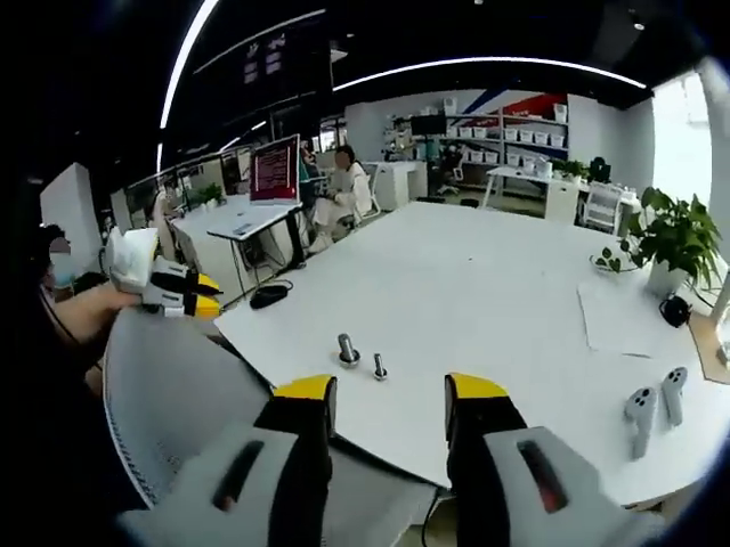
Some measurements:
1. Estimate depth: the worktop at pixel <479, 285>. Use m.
0.57 metres
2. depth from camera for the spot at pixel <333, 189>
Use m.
2.52 metres
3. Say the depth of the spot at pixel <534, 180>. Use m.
2.36 metres
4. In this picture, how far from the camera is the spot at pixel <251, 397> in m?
0.33 metres
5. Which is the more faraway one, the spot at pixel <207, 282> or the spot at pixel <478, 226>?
the spot at pixel <478, 226>
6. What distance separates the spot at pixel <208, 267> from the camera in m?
1.72 metres
